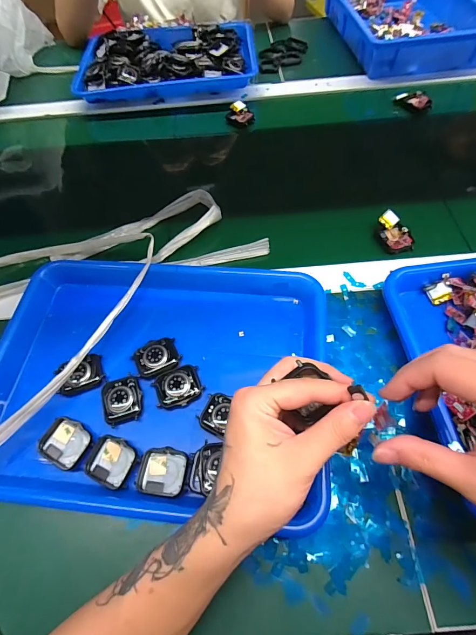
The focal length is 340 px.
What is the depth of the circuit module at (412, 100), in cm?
58.9
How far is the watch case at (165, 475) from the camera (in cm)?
30.2
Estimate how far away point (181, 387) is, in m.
0.33
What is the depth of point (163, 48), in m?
0.65
